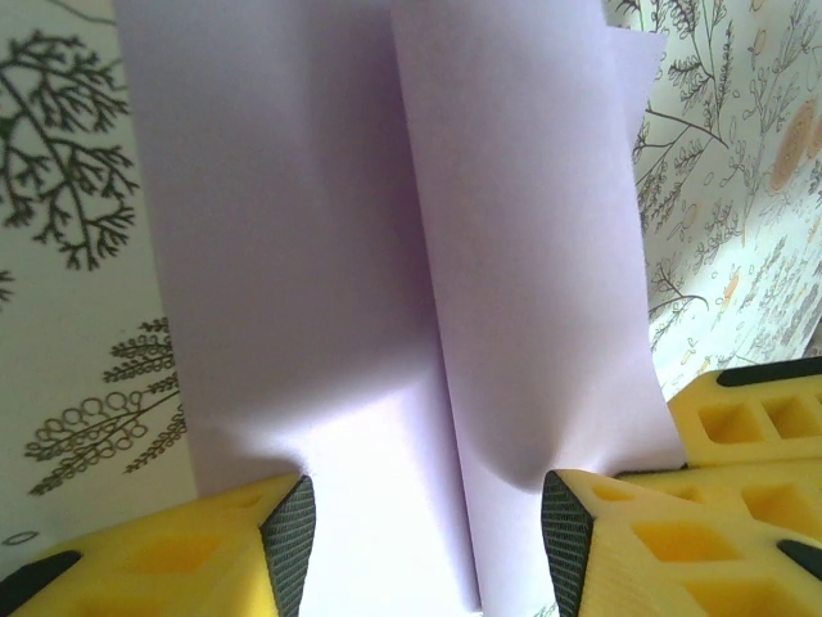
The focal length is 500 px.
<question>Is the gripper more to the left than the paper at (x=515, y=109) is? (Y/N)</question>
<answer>Y.</answer>
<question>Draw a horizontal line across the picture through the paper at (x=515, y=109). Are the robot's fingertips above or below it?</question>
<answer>Below.</answer>
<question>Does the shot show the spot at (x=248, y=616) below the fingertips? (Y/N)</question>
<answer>Y.</answer>
